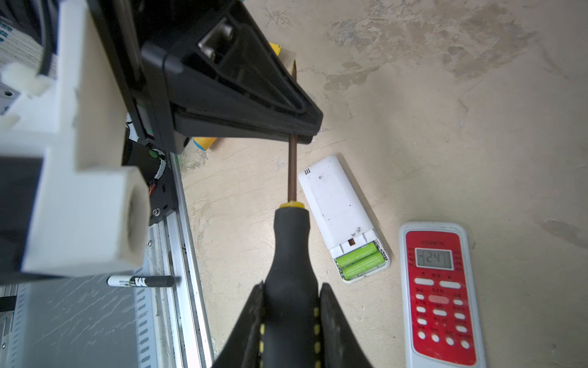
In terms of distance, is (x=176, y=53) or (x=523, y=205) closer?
(x=176, y=53)

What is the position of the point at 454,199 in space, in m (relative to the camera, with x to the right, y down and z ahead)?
(0.162, 0.016, 0.205)

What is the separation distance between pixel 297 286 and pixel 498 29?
1.102 ft

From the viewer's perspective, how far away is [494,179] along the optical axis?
0.644 ft

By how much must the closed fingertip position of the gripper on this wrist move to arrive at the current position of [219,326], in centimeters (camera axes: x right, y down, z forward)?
(-9.1, 12.4, 17.2)

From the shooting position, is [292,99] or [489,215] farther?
[489,215]

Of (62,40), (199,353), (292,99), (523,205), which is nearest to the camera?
(62,40)

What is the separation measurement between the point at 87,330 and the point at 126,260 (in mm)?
464

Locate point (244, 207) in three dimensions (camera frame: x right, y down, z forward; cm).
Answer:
(-6.7, 3.5, 30.1)

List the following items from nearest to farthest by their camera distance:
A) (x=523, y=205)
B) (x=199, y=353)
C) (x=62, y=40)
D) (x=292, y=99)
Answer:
(x=62, y=40)
(x=292, y=99)
(x=523, y=205)
(x=199, y=353)

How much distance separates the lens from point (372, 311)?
0.207m

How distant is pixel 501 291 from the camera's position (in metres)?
0.175

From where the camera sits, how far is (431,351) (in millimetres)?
169

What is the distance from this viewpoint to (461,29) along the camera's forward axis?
0.807 feet

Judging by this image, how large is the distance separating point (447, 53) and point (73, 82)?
0.332 metres

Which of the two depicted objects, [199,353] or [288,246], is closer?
[288,246]

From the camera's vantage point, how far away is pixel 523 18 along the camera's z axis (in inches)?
8.80

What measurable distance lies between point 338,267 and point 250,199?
148mm

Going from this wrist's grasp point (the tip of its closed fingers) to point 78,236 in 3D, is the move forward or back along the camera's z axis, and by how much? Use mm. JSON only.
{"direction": "back", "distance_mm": 38}

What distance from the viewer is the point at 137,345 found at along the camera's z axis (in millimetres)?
305

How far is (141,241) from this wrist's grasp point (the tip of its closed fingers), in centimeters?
6.4

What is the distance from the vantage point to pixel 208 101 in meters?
0.099

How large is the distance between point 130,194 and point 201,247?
10.80 inches

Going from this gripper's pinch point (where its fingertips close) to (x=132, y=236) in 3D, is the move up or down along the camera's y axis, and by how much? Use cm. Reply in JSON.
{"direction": "up", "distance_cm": 3.4}

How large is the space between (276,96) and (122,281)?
0.384 metres

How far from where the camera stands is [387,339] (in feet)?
0.642

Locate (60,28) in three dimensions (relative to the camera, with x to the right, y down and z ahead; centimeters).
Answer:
(-7.5, -4.7, 6.7)
